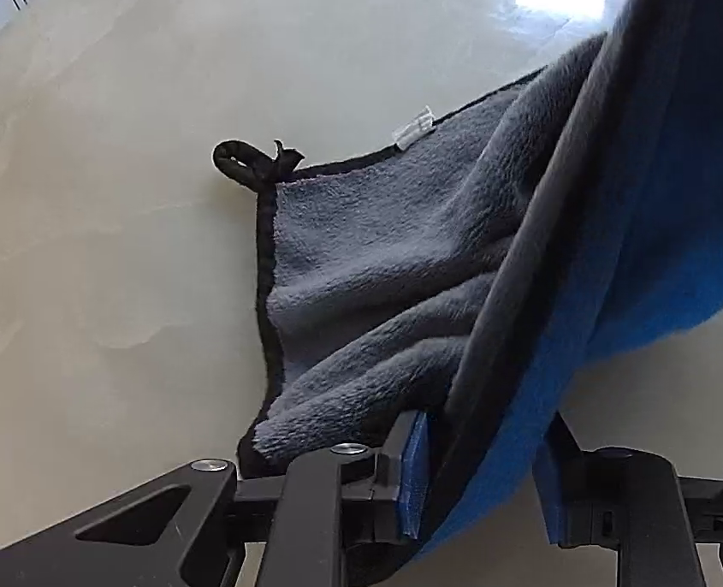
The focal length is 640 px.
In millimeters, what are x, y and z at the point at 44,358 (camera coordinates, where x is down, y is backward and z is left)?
(29, -266, 143)

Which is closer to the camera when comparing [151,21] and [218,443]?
[218,443]

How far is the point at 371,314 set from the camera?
21.9 cm

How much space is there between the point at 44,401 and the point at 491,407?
211 millimetres

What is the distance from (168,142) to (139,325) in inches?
4.24

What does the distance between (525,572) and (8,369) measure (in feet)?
0.772

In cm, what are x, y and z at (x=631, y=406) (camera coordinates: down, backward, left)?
(3.7, -19.5, -8.6)

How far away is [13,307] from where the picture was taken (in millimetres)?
288

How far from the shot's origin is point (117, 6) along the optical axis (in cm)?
43.0

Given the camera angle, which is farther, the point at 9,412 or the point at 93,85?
the point at 93,85

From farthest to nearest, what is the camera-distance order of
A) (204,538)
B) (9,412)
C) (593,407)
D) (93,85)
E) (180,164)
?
(93,85)
(180,164)
(9,412)
(593,407)
(204,538)

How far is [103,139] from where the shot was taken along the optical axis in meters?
0.339

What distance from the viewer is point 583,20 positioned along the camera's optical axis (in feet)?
0.981

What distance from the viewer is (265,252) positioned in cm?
26.2

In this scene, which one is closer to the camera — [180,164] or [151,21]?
[180,164]

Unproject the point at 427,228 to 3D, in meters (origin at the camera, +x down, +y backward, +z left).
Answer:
(-0.023, -0.231, -0.023)

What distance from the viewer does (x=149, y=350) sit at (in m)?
0.254

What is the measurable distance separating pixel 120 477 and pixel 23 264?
138 mm

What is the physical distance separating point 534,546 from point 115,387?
16.9 cm

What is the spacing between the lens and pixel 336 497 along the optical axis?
3.59 inches

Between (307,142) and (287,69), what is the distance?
0.061 m

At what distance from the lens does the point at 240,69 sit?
0.341 metres

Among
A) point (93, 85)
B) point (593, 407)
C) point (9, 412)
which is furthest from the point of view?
point (93, 85)
